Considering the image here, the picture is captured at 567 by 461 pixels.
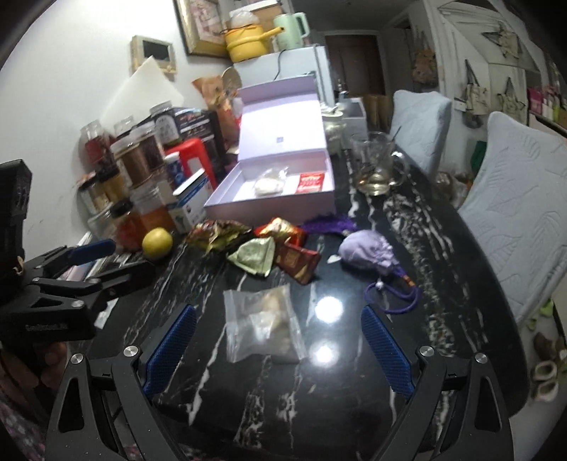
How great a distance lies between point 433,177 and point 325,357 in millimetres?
760

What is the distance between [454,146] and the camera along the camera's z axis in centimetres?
142.5

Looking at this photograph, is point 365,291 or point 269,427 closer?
point 269,427

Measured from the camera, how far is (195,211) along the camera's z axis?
0.413m

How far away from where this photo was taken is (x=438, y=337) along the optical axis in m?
0.165

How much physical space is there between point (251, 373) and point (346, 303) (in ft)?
0.415

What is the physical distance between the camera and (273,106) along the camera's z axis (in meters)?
0.536

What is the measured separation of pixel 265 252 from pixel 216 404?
20.0cm

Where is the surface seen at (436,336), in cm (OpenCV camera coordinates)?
(16.2, 9.8, 16.6)

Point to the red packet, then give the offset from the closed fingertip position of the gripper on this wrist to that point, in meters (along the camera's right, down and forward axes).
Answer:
(311, 182), offset (0.067, -0.161, 0.318)

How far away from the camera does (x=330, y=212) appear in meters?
0.339

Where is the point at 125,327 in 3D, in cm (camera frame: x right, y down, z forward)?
(-23.0, 12.9, 25.0)

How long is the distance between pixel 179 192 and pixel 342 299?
332 mm

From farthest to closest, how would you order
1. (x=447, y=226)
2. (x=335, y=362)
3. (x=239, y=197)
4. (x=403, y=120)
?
(x=403, y=120) > (x=239, y=197) > (x=447, y=226) > (x=335, y=362)

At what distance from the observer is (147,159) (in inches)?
14.69

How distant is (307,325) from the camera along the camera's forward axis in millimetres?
220

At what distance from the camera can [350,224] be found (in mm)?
325

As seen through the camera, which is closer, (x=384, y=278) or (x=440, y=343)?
(x=440, y=343)
